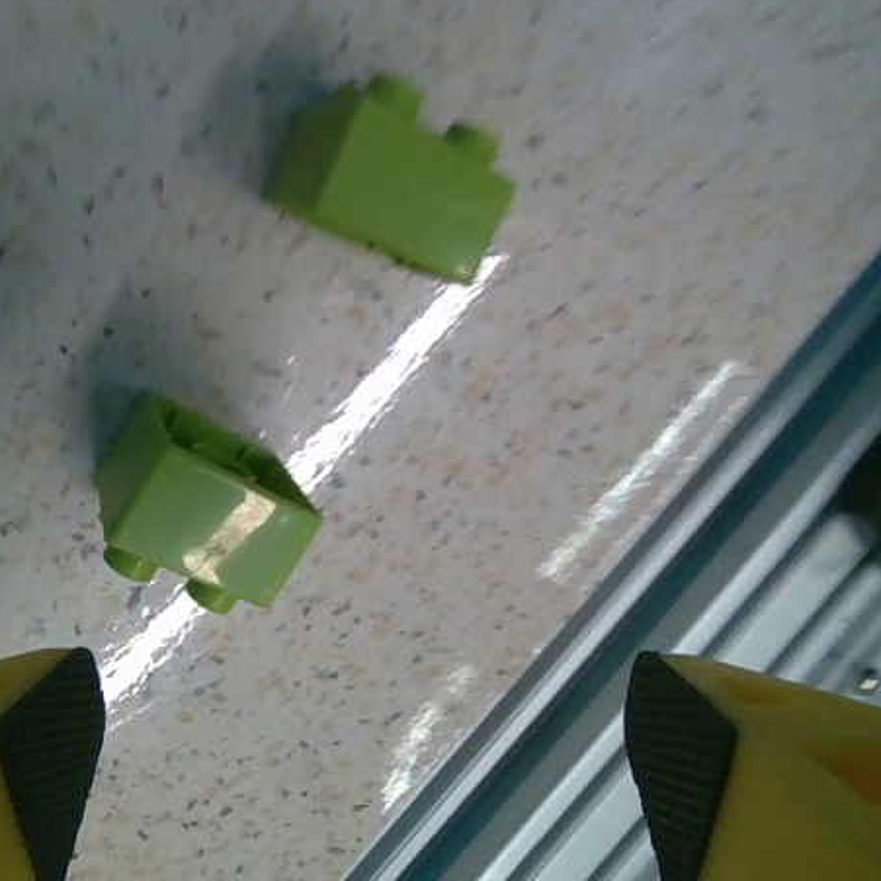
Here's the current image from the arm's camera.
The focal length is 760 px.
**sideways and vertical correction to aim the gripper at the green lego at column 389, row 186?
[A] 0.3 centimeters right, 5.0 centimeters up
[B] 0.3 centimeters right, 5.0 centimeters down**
[A] 0.3 centimeters right, 5.0 centimeters up

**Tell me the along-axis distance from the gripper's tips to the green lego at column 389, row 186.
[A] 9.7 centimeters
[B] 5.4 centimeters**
[B] 5.4 centimeters

